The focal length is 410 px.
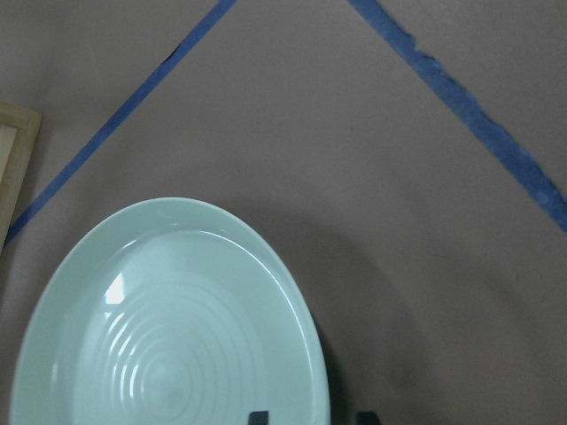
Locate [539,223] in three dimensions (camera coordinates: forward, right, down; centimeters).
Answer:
(15.3, 9.5, 0.3)

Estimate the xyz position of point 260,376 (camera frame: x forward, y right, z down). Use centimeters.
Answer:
(18.7, -1.1, 7.4)

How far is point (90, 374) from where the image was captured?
0.234m

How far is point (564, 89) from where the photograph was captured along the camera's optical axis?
0.155 metres

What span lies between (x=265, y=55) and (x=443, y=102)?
0.315 feet

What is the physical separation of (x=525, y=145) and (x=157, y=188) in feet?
0.619

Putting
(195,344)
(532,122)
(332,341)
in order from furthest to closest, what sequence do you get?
1. (195,344)
2. (332,341)
3. (532,122)

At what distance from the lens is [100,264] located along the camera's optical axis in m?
0.235

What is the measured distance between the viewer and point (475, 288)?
0.160m

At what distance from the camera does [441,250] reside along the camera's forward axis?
167mm

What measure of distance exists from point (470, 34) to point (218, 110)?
128mm

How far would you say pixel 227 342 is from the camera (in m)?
0.198

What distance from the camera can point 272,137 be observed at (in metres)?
0.210

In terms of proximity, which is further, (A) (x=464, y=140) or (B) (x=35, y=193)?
(B) (x=35, y=193)

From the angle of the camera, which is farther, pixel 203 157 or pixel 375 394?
pixel 203 157

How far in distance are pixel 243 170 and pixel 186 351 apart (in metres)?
0.097

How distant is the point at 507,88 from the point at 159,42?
199mm

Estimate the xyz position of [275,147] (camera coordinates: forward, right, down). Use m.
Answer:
(0.209, -0.004, -0.034)

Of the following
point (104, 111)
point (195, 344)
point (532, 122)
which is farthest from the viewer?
point (104, 111)

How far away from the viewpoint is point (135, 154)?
0.255 metres

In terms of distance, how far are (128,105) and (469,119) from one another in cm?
20.2

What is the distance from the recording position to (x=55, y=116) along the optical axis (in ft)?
0.974

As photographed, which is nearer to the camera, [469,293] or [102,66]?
[469,293]
